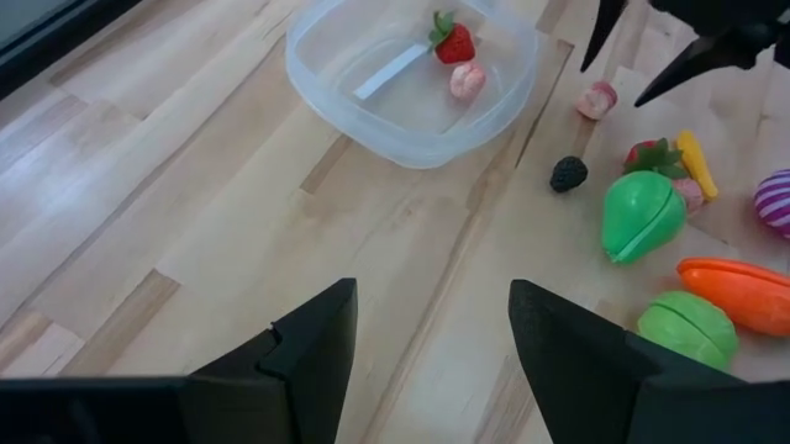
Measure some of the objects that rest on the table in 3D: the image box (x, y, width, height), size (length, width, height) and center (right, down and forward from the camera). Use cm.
1. green toy pear: [602, 171, 84, 93], [5.4, 4.1, 4.4], [16.2, 0.0, 26.7] cm
2. toy blackberry: [551, 157, 37, 35], [2.2, 2.0, 1.9], [12.7, -3.3, 29.4] cm

